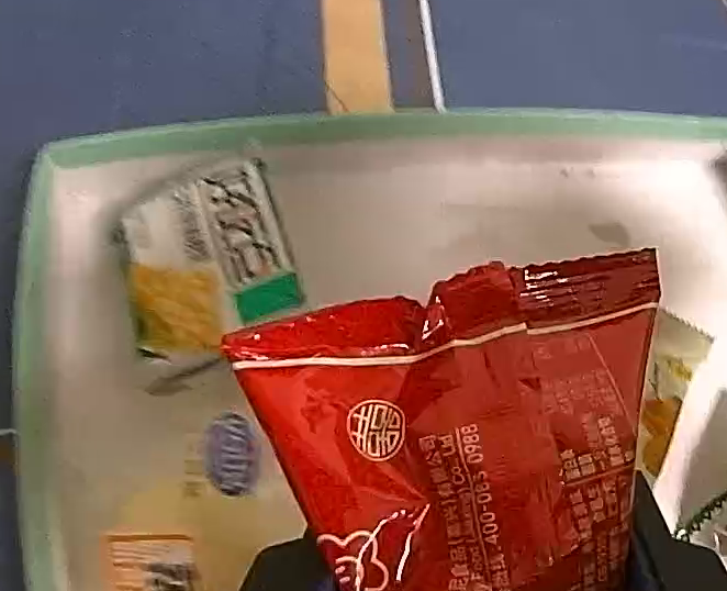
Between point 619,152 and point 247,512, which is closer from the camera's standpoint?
point 247,512

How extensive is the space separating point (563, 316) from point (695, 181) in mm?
216

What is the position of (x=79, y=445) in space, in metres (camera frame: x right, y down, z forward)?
(-0.092, 0.046, 0.198)

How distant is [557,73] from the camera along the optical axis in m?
0.284

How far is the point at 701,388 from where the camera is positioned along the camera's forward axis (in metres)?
0.229

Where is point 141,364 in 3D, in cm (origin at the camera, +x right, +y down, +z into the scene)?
(-6.6, 2.0, 19.1)

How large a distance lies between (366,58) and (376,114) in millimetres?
59

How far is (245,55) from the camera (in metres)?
0.269

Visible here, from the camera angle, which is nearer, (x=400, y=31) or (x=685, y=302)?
(x=685, y=302)

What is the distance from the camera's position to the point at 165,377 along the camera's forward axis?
0.619ft

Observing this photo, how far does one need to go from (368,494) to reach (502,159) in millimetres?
192

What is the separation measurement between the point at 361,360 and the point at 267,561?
3.3cm

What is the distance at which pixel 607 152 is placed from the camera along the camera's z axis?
260 mm

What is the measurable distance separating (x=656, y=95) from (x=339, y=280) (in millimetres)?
180

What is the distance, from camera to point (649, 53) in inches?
11.82

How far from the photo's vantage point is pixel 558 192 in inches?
10.10

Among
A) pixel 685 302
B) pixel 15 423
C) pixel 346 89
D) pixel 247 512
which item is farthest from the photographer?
pixel 346 89

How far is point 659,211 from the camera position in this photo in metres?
0.260

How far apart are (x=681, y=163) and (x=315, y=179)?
160 millimetres

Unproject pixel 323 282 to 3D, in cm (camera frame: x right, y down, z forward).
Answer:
(-1.4, -0.4, 22.9)

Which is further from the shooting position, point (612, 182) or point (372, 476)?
point (612, 182)

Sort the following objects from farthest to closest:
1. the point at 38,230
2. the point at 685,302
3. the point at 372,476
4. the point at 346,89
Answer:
1. the point at 346,89
2. the point at 685,302
3. the point at 38,230
4. the point at 372,476

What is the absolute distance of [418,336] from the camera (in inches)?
3.69
